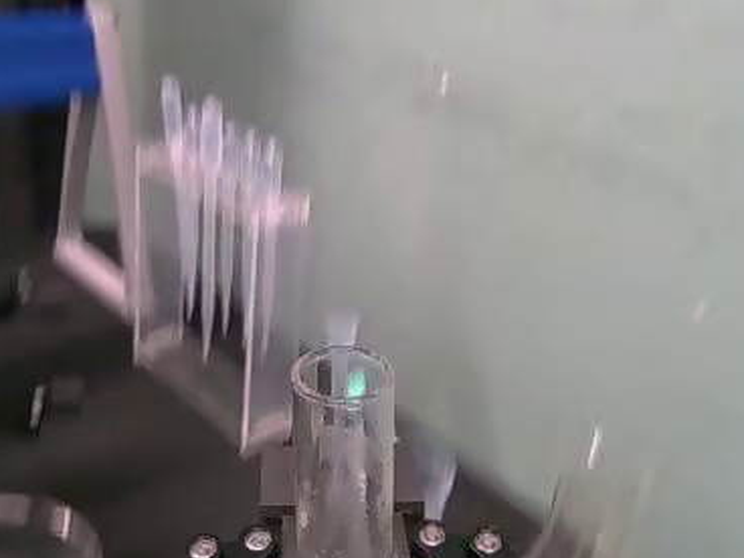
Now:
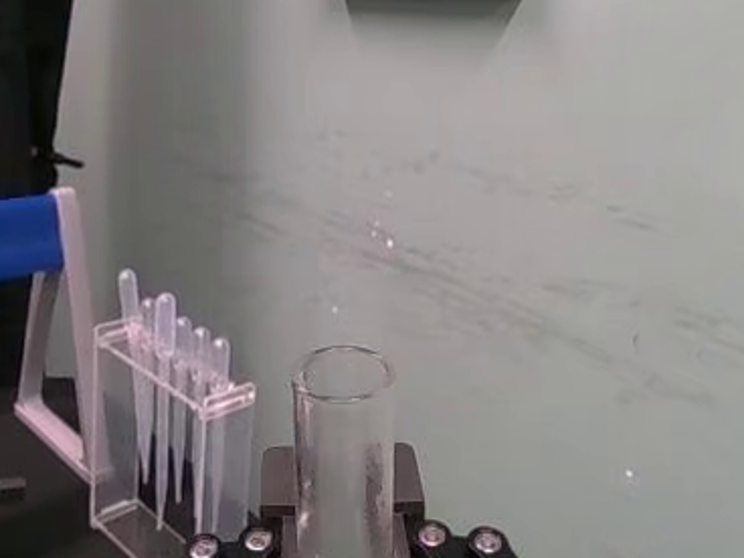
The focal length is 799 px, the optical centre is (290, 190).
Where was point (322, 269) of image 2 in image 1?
[376, 111]
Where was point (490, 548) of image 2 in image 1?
on the gripper
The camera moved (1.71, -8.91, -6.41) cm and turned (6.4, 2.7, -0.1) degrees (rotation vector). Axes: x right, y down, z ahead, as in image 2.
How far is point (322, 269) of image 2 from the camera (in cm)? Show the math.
Match in image 1: (376, 111)
Lens distortion: small
With the camera's turn undone = (376, 111) rotated by (-6.4, -2.7, 0.1) degrees = (338, 201)
Shift in y = 201 - 269 = -68 px
Pixels from centre = 201 - 190 = 11 px
Depth = (focal length × move down - pixels from centre × move ahead) / shift = (799 × (-8.91) - 11 × (-6.41)) / (-68) = (-7119.09 - (-70.51)) / (-68) = -7048.58 / (-68) = 103.7 cm
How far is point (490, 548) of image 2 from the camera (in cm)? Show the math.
Match in image 1: it moves with the camera, so can't triangulate
Depth by eye ≈ 14.5 cm
